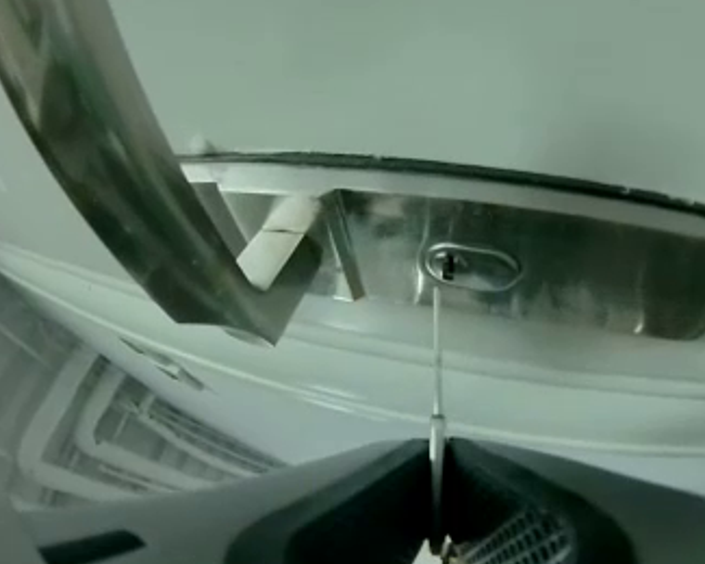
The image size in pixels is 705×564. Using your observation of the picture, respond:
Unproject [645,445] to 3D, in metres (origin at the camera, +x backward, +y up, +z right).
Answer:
(-0.182, -0.140, 0.231)

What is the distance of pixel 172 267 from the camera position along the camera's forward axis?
0.09 meters

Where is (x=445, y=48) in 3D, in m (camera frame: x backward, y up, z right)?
(-0.073, 0.062, 0.021)

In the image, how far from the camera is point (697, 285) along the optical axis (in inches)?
3.14

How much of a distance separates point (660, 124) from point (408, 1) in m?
0.08

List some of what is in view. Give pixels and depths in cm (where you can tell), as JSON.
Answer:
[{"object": "keyhole", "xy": [473, 265], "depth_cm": 11.7}, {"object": "thin key", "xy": [437, 382]}]

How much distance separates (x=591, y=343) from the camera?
0.14m

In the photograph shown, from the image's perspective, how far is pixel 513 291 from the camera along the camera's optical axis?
12.1 cm

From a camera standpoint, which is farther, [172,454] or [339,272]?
[172,454]

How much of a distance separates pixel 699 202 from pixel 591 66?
6.0cm

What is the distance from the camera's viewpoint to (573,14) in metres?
0.05

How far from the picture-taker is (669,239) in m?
0.07

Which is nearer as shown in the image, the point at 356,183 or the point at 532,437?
the point at 356,183

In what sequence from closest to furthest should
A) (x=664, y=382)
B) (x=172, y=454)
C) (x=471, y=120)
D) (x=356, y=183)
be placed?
(x=471, y=120) → (x=356, y=183) → (x=664, y=382) → (x=172, y=454)

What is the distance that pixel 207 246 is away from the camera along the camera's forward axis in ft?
0.32

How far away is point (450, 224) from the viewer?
0.350ft

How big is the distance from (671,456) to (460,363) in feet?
0.75
